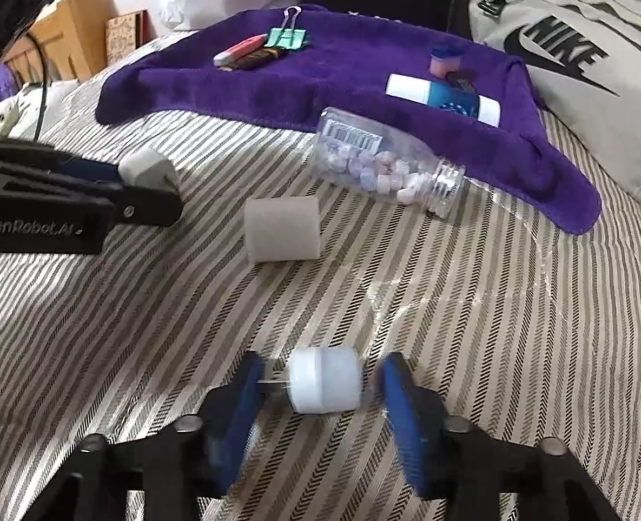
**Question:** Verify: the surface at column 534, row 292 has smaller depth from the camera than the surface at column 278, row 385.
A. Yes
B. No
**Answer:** B. No

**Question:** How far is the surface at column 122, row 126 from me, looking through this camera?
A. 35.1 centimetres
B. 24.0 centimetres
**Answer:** B. 24.0 centimetres

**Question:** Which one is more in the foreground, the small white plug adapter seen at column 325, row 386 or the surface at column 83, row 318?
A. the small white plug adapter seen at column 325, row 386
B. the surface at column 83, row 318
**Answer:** A. the small white plug adapter seen at column 325, row 386

